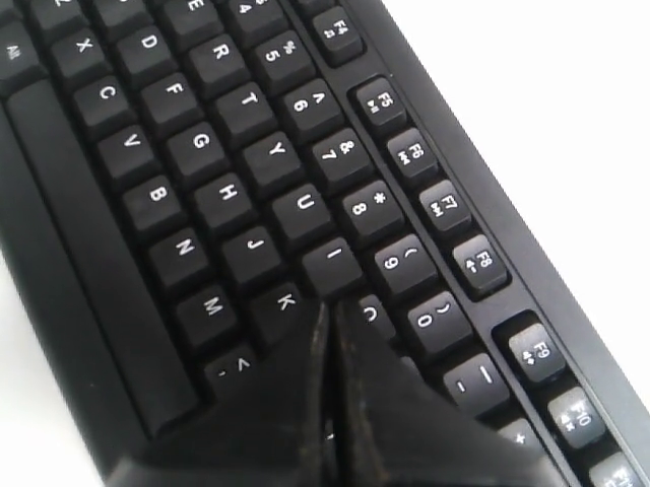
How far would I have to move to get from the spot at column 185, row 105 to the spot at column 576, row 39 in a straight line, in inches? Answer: 5.7
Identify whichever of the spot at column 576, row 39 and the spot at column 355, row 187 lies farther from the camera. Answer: spot at column 576, row 39
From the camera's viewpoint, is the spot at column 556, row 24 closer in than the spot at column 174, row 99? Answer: no
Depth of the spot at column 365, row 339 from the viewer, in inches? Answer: 3.7
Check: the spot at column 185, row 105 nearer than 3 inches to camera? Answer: no
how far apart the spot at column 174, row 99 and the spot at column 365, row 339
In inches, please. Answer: 4.0
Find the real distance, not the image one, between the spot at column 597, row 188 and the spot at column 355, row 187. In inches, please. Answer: 3.5
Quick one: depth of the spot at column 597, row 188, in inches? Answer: 6.9
